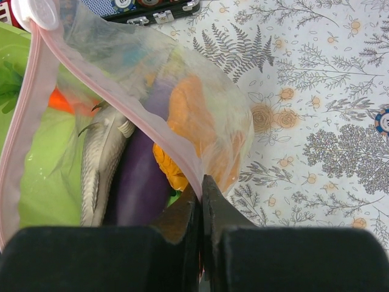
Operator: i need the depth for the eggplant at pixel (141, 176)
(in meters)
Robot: Close to 0.166m.
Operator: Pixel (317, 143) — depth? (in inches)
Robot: Estimated at 15.4in.
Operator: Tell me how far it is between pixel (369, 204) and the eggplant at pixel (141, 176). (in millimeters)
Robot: roughly 363mm
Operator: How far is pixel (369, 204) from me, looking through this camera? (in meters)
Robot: Its depth is about 0.374m.
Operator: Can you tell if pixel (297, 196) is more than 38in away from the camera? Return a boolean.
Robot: false
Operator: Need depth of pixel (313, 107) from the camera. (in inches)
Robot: It's 15.6in away.
